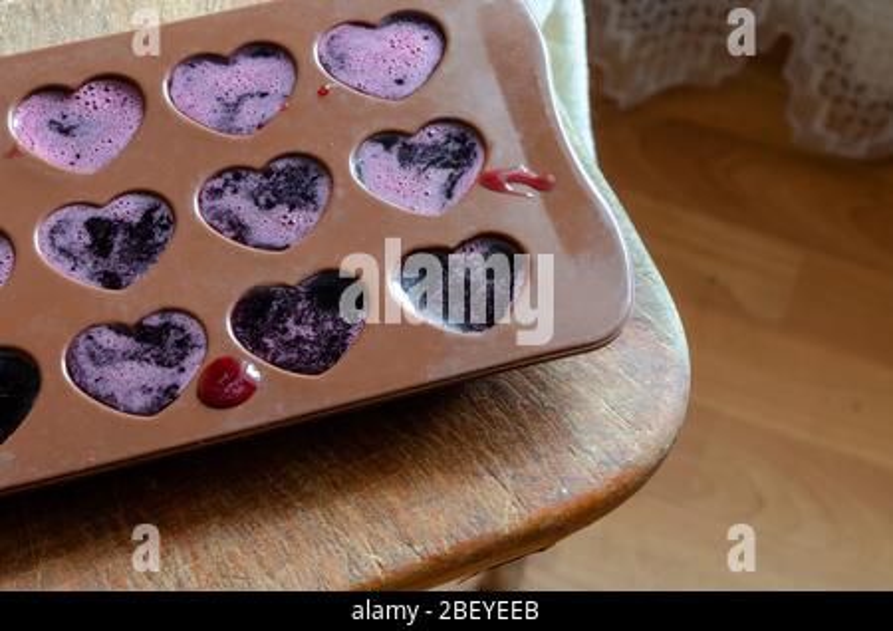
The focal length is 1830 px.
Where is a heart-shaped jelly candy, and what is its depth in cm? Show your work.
Pixel: (137, 362)
Edges: (70, 376), (207, 346)
Span in pixels = √((207 - 70)² + (376 - 346)²) = 140 px
Physical span ≈ 3.0 cm
Distance from the camera = focal length × physical span / span in pixels = 1830 × 3.0 / 140 = 39.2 cm
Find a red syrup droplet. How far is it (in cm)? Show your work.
Pixel: (516, 179)
Edges: (481, 179), (556, 183)
Span in pixels = √((556 - 481)² + (183 - 179)²) = 75 px
Physical span ≈ 1.7 cm
Distance from the camera = focal length × physical span / span in pixels = 1830 × 1.7 / 75 = 41.5 cm
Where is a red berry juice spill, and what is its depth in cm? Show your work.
Pixel: (229, 383)
Edges: (199, 393), (258, 372)
Span in pixels = √((258 - 199)² + (393 - 372)²) = 63 px
Physical span ≈ 1.3 cm
Distance from the camera = focal length × physical span / span in pixels = 1830 × 1.3 / 63 = 37.8 cm
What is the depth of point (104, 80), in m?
0.42
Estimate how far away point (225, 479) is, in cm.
39.9
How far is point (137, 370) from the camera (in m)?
0.39
